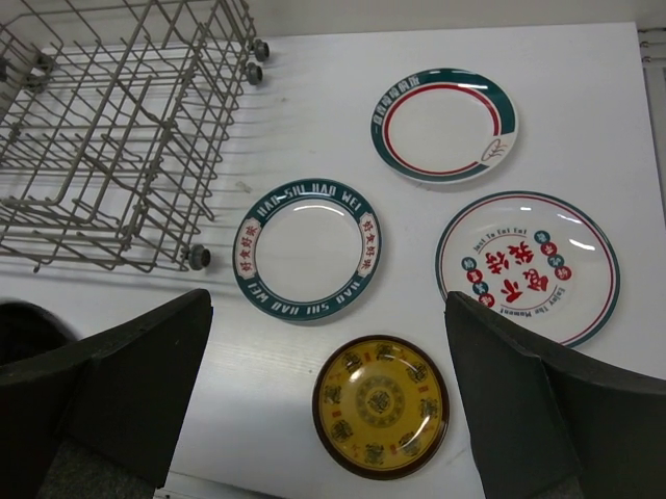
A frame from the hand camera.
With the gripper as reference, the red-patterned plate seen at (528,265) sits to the right.
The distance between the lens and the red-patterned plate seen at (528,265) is 48.4 cm.
